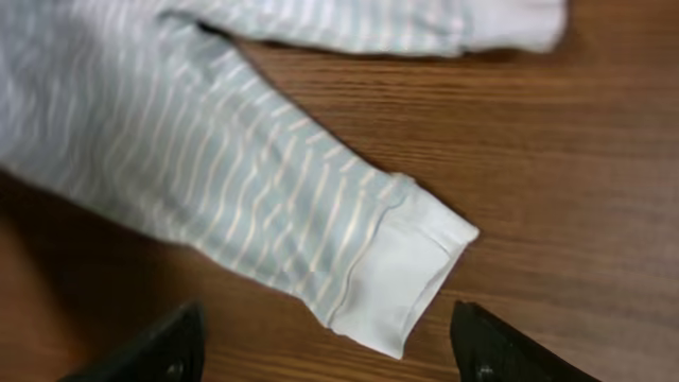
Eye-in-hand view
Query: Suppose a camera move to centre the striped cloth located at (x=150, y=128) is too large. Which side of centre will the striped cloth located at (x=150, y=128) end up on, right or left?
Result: right
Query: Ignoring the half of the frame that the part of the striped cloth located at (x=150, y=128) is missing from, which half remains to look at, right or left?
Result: left
